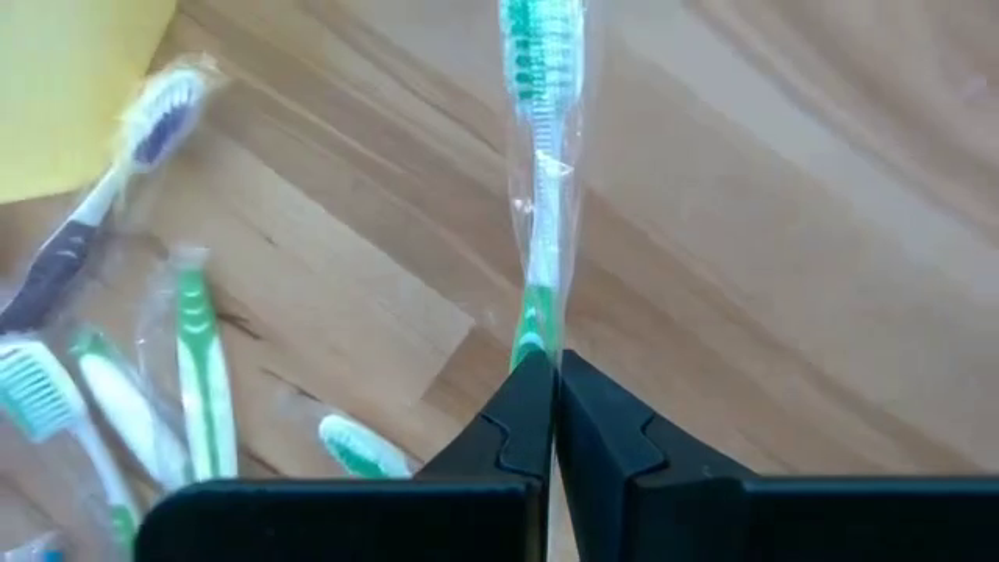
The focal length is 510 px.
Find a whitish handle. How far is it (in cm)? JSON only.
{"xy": [110, 473], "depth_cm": 18.6}
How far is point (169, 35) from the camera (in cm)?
15.5
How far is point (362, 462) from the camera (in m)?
0.17
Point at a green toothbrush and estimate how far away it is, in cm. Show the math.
Position in the image: (206, 392)
Opposite edges: (180, 376), (225, 370)
Size in pixels = √((225 − 180)² + (376 − 370)²) = 45 px
Real size ≈ 1.6 cm
Depth = focal length × real size / size in pixels = 510 × 1.6 / 45 = 18.1 cm
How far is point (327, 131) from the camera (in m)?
0.15
